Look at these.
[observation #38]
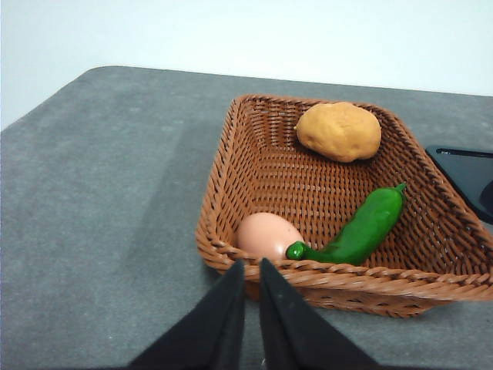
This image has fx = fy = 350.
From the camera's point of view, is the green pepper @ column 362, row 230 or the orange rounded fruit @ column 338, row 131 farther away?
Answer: The orange rounded fruit
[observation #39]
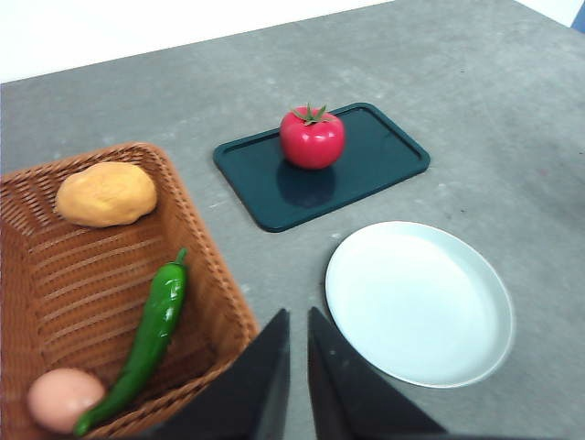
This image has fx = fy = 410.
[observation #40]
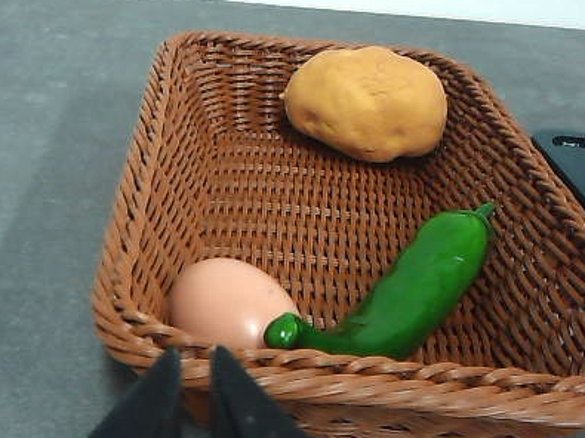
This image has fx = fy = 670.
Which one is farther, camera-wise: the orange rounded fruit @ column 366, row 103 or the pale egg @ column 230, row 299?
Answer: The orange rounded fruit
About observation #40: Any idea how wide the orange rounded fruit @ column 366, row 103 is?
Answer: 64 mm
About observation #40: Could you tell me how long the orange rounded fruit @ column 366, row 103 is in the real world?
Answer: 92 mm
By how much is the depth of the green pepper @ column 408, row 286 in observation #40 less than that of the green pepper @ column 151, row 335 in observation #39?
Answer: 75 mm
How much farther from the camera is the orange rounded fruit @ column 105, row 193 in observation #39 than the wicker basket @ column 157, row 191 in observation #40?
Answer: 119 mm
